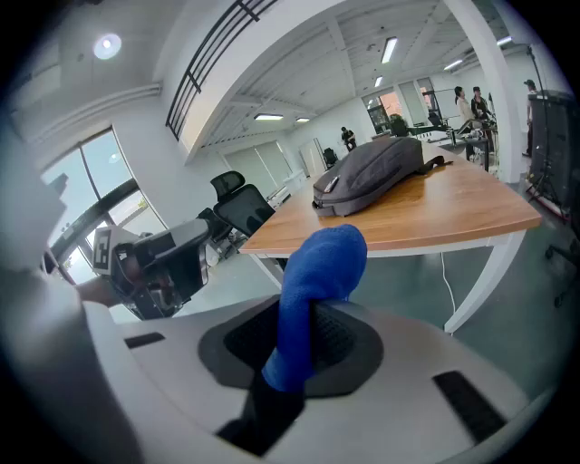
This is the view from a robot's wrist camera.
> Quick one: depth of pixel 186,320?
0.05 meters
> Depth comparison between pixel 228,256 and the blue cloth seen at 320,272: which is farther?
pixel 228,256
> Please estimate how far pixel 291,313 lies from the blue cloth seen at 320,272.
0.04 meters
> I need the actual distance from pixel 352,156 to pixel 185,201, not the on-screen one.
3.70 meters
> In the actual world, pixel 199,204 is how far from pixel 228,256?
1.52 meters
> Measure how much further back pixel 185,201 is relative to pixel 291,313.
2.75 meters
